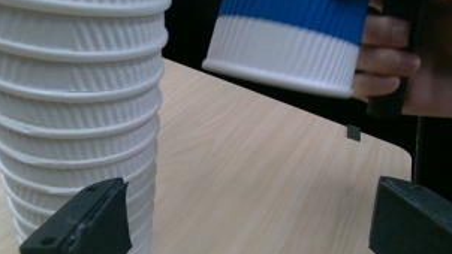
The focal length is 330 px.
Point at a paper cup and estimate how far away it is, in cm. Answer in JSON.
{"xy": [285, 36], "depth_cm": 13.5}
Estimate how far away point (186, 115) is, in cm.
44.9
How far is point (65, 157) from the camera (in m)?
0.132
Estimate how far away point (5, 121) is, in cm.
12.3
